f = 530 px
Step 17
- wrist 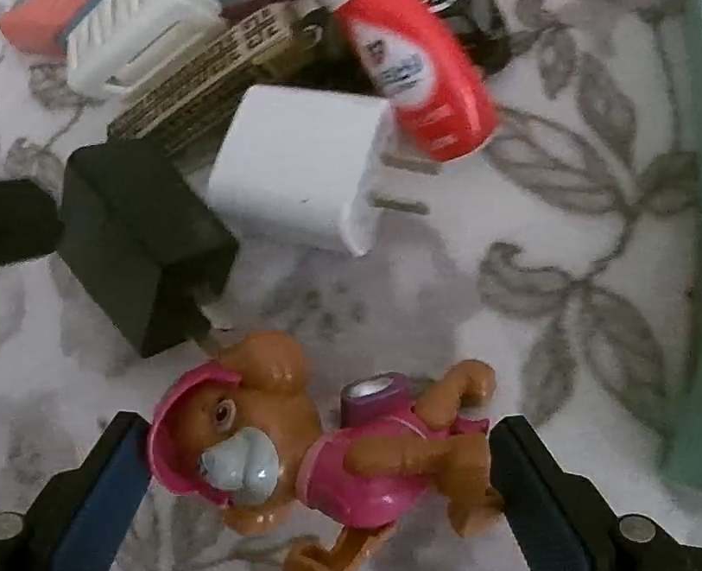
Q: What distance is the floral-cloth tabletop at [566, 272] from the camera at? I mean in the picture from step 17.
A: 13 cm
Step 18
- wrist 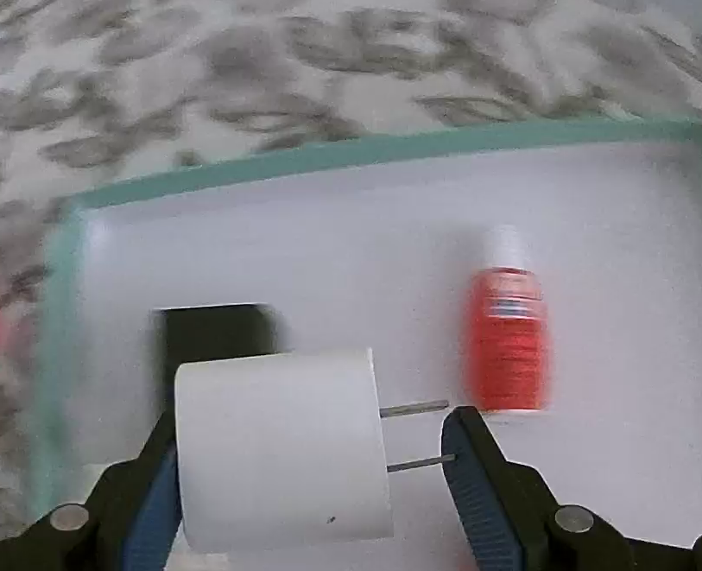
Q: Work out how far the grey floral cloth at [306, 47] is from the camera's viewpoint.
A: 26 cm
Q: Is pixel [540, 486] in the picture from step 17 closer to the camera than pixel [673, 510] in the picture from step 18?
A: Yep
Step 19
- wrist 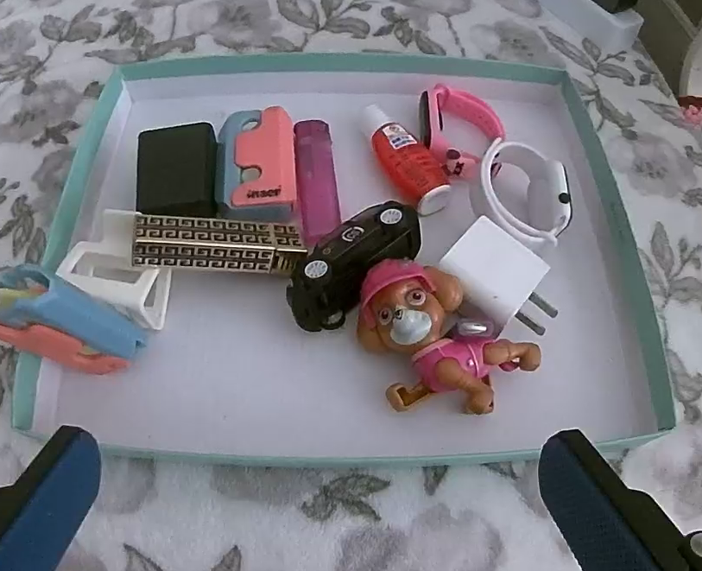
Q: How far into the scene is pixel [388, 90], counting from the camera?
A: 32 cm
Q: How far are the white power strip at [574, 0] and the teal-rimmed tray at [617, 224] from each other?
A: 23 cm
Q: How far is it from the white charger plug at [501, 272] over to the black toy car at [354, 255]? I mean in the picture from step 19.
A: 7 cm
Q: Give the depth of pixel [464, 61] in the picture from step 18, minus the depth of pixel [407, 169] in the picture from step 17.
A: 11 cm
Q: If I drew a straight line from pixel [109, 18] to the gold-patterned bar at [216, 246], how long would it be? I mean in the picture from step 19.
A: 28 cm
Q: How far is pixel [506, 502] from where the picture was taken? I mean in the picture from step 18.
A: 8 cm
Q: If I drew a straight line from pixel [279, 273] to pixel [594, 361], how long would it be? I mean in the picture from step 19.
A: 16 cm
